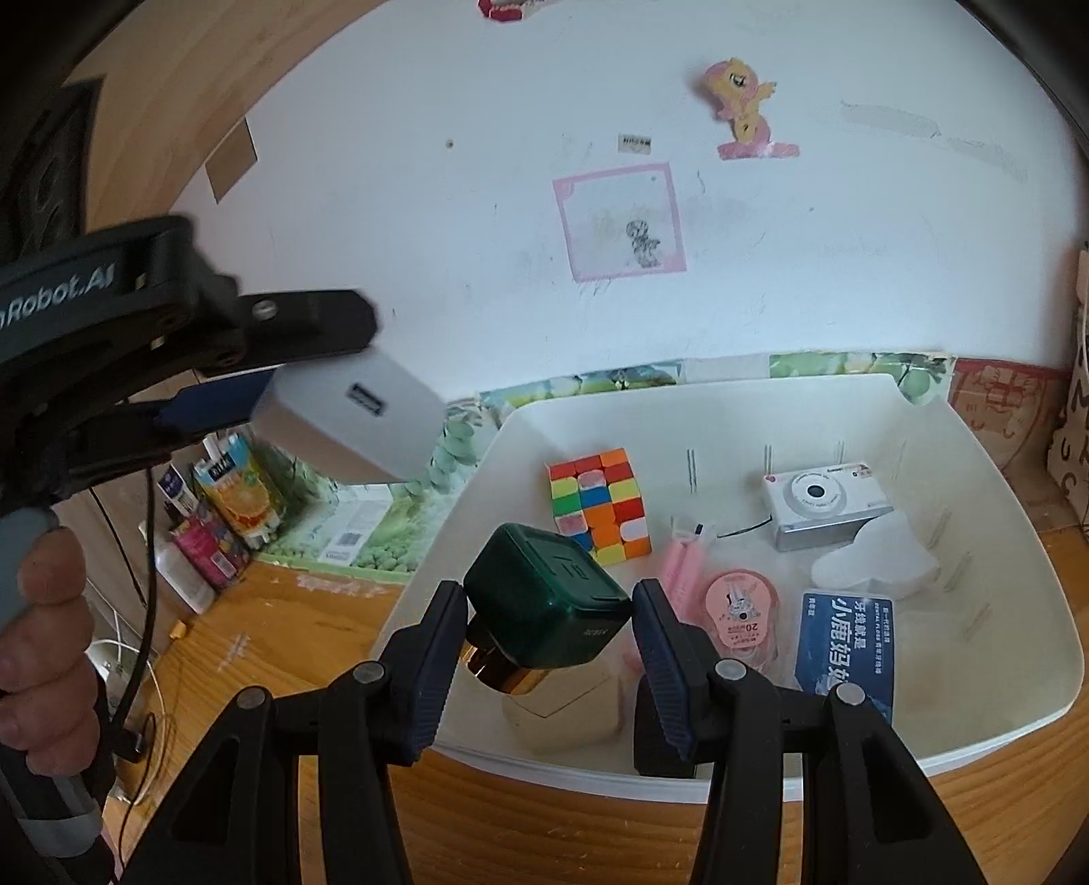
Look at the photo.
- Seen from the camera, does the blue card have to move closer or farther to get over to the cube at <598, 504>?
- Farther.
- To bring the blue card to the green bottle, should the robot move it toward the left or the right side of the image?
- Left.
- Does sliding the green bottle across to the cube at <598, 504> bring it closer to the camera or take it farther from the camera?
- Farther.
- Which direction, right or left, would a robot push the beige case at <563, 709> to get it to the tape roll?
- Right.
